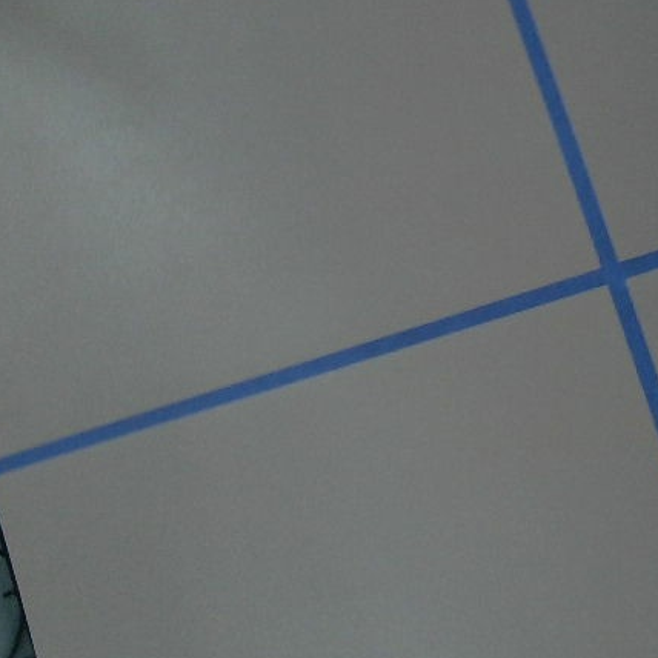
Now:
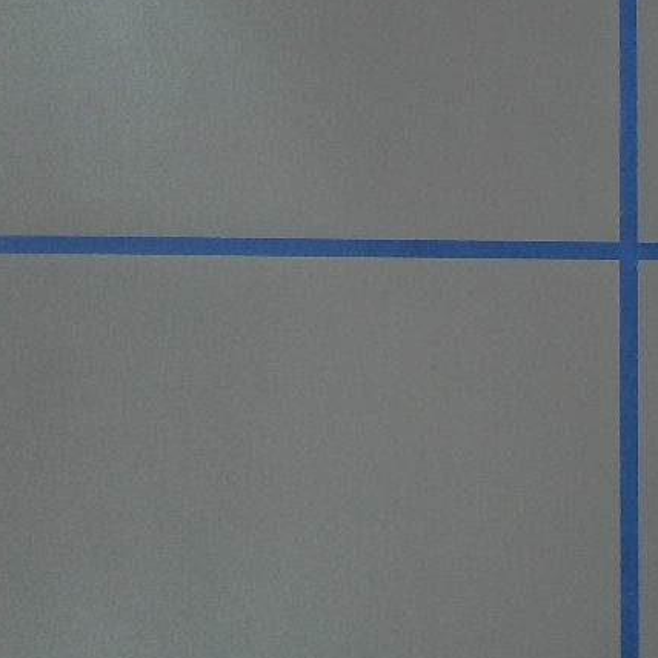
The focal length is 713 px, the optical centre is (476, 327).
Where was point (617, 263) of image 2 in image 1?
[606, 288]
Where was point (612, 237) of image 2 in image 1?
[593, 265]
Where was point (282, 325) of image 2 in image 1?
[314, 447]
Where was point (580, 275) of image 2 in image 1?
[573, 312]
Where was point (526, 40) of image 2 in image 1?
[450, 106]
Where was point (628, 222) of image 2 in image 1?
[602, 246]
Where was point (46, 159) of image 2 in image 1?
[70, 363]
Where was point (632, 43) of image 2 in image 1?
[552, 72]
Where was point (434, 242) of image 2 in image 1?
[426, 325]
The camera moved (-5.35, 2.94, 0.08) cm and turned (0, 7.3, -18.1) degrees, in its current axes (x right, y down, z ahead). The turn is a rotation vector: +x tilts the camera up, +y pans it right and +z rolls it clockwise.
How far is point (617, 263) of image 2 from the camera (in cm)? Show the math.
Match in image 1: (606, 288)
Lens distortion: small
Corrected for the turn = (606, 288) rotated by (0, -7.3, 18.1) degrees = (521, 316)
Parallax in x = 521 - 617 = -96 px
Pixels from centre = 521 - 476 = 45 px
Depth = (focal length * move right - pixels from centre * move ahead) / parallax = (713 * (-5.35) - 45 * 0.08) / (-96) = (-3814.55 - 3.6) / (-96) = -3818.15 / (-96) = 39.8 cm
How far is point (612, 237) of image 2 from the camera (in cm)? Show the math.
Match in image 1: (593, 265)
Lens distortion: small
Corrected for the turn = (593, 265) rotated by (0, -7.3, 18.1) degrees = (516, 291)
Parallax in x = 516 - 612 = -96 px
Pixels from centre = 516 - 476 = 40 px
Depth = (focal length * move right - pixels from centre * move ahead) / parallax = (713 * (-5.35) - 40 * 0.08) / (-96) = (-3814.55 - 3.2) / (-96) = -3817.75 / (-96) = 39.8 cm
